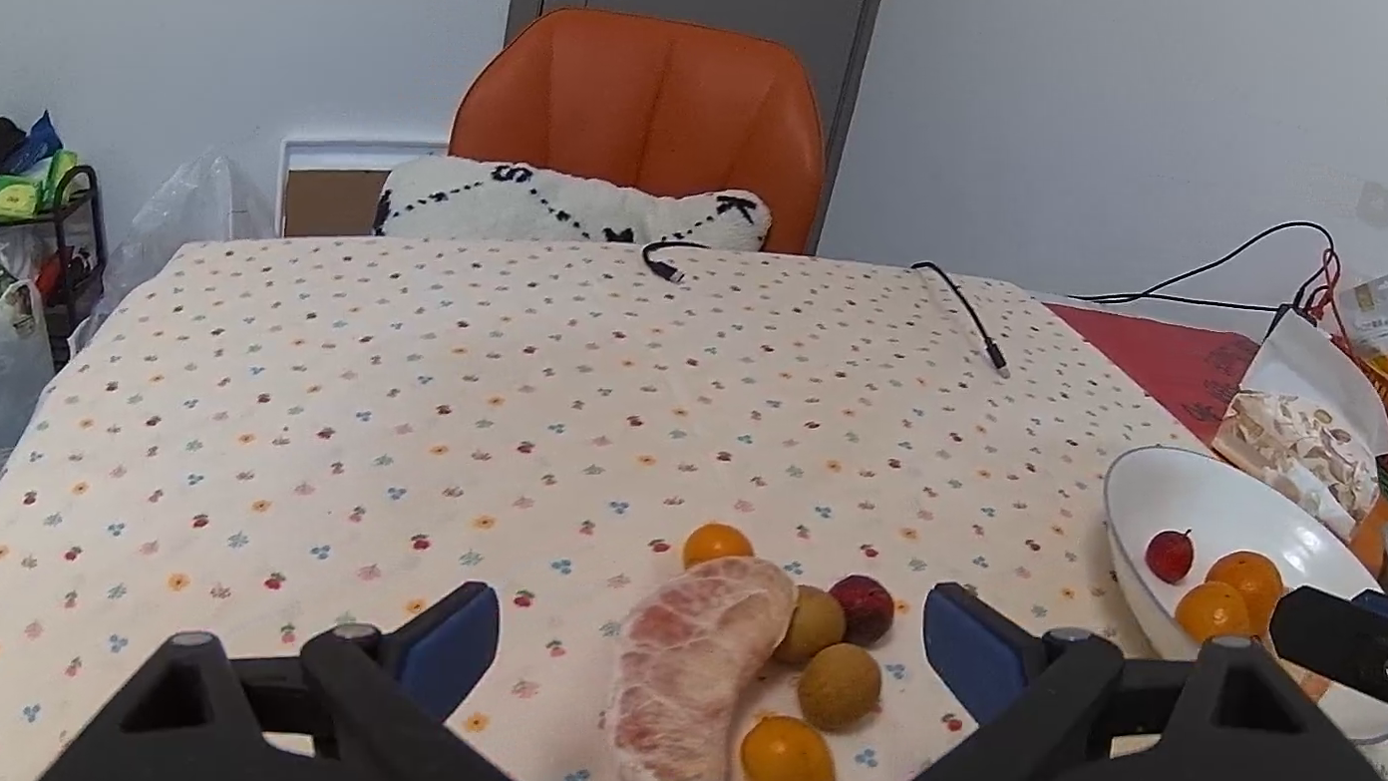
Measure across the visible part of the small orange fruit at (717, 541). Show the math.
Real span ~ 2.3 cm
Opposite edges: (682, 549), (745, 536)
Span in the image = sqrt((745 - 682)**2 + (549 - 536)**2) = 64 px
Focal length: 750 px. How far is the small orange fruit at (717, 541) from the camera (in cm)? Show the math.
Distance from the camera = focal length * real span / span in the image = 750 * 2.3 / 64 = 27.0 cm
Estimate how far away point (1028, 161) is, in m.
1.23
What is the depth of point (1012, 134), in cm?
126.5
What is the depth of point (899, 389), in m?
0.42
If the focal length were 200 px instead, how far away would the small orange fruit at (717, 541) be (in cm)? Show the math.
Distance from the camera = focal length * real span / span in the image = 200 * 2.3 / 64 = 7.2 cm
